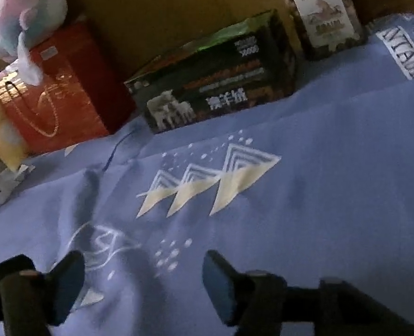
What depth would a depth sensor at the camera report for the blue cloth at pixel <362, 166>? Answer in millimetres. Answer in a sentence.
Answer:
Its depth is about 229 millimeters.
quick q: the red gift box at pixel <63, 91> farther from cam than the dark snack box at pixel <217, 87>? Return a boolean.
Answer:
true
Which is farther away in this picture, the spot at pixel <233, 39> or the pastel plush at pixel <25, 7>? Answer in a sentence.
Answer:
I'd go with the pastel plush at pixel <25, 7>.
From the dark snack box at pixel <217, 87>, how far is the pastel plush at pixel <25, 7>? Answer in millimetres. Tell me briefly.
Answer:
About 328 millimeters apart.
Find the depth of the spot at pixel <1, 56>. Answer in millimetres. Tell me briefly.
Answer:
509 millimeters or so.
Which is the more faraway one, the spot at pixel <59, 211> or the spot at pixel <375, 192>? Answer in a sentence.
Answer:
The spot at pixel <59, 211> is further.
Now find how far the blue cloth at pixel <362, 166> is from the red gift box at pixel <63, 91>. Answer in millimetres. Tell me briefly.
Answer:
Looks like 467 millimeters.
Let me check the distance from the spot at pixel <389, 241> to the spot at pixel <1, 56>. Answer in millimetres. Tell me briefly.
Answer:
Estimated: 614 millimeters.
